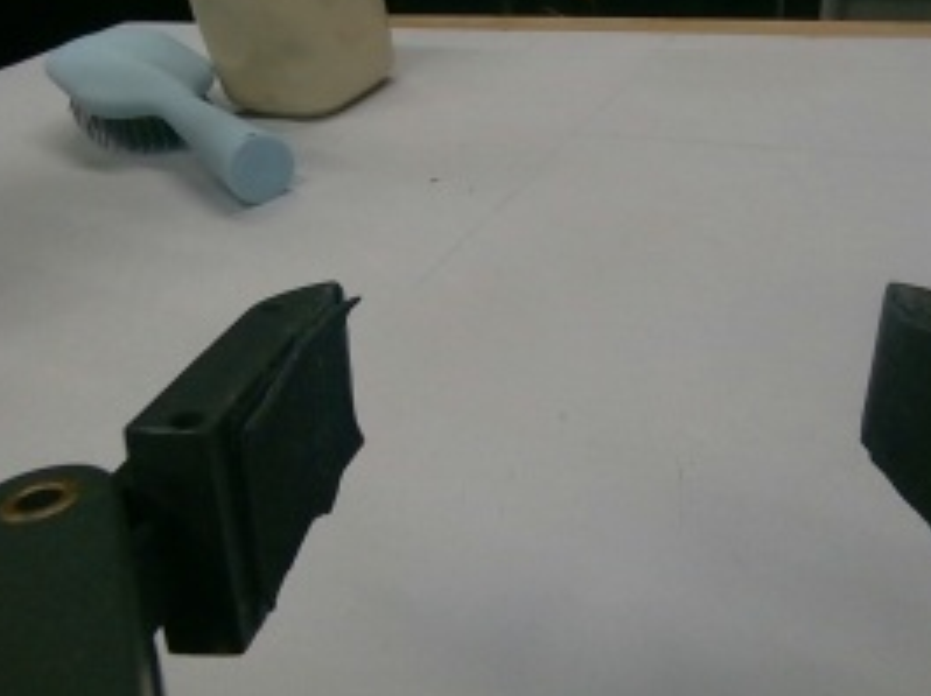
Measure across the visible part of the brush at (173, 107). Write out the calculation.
True size ~ 5.8 cm
Edges: (154, 153), (197, 54)
Size in pixels = sqrt((197 - 154)**2 + (153 - 54)**2) = 108 px
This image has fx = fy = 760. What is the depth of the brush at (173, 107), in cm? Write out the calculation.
Distance from the camera = focal length * true size / size in pixels = 760 * 5.8 / 108 = 40.8 cm
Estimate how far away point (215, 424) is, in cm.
6.7
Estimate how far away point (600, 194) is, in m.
0.303
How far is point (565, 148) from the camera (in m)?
0.342
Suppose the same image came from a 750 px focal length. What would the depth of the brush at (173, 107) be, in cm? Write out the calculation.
Distance from the camera = focal length * true size / size in pixels = 750 * 5.8 / 108 = 40.3 cm
